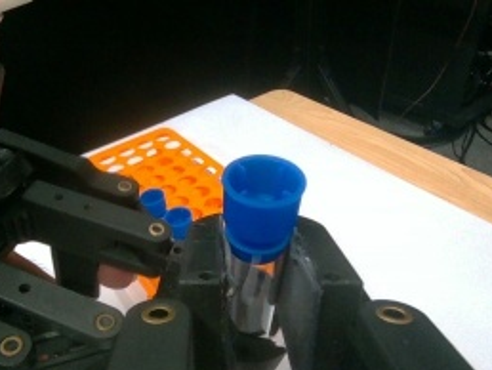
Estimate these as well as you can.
To fit around the blue cap near (x=264, y=178), the fingers should spread 1.3 centimeters.
The physical length of the blue cap near (x=264, y=178) comes to roughly 2.0 centimeters.
